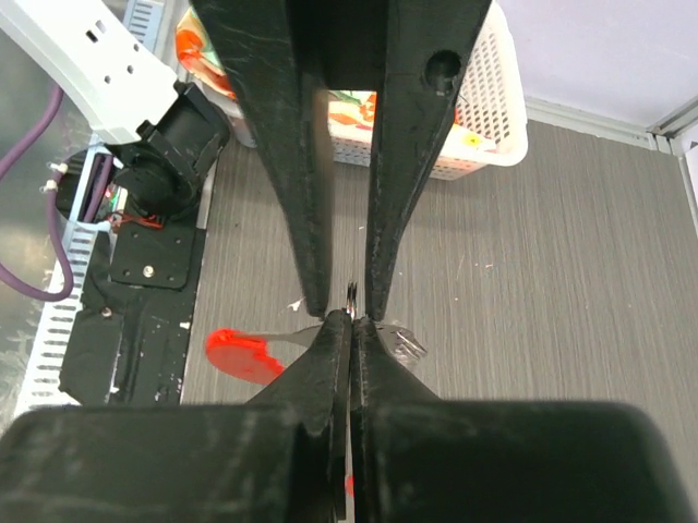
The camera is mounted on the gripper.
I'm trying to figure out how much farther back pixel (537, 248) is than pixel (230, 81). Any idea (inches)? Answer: around 19.6 in
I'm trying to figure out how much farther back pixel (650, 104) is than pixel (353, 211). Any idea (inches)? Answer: around 8.5 in
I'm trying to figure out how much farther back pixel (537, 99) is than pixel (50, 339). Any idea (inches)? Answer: around 12.7 in
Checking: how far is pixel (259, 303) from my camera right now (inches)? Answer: around 19.1 in
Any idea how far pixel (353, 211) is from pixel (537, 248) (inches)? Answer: around 9.8 in
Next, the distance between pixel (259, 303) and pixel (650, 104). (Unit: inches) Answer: around 28.4 in
